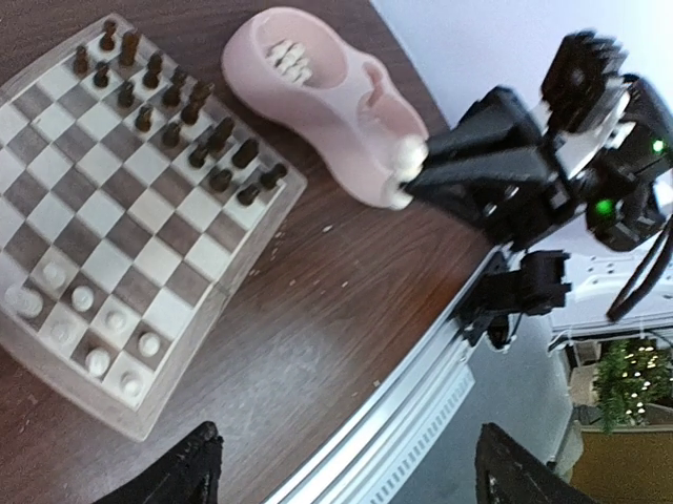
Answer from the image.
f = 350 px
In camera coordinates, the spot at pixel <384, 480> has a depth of 0.364 metres.
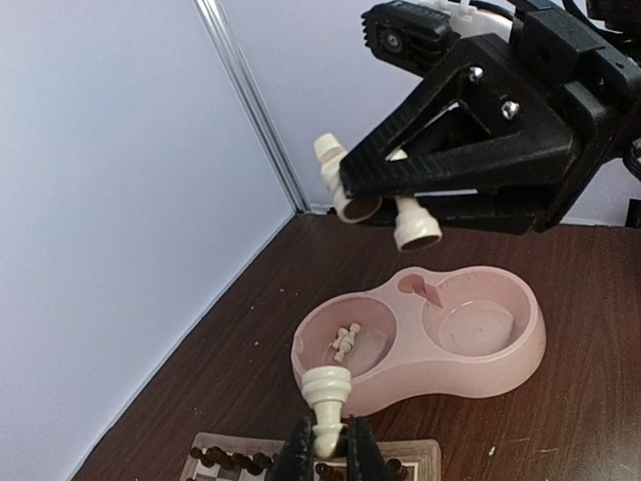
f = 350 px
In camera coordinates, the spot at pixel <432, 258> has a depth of 0.511 metres.
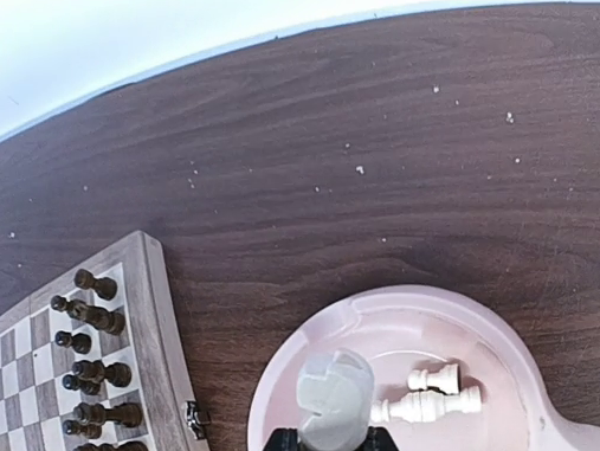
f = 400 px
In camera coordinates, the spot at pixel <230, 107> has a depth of 0.340 metres.
